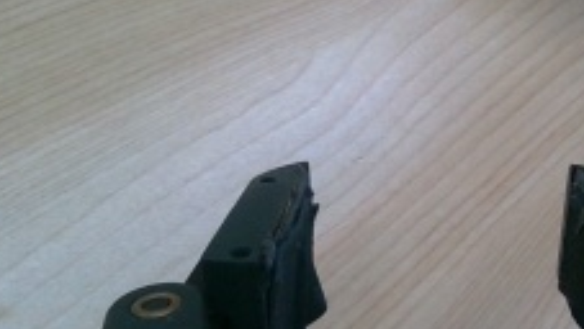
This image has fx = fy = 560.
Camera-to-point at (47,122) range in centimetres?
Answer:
16.1 cm
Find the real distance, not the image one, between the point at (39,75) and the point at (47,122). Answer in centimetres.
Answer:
1.4 cm
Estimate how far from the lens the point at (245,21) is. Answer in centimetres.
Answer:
18.4 cm
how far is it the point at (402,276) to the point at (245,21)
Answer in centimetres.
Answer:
9.4 cm
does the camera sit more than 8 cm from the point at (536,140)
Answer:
yes
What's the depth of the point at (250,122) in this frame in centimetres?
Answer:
17.2 cm
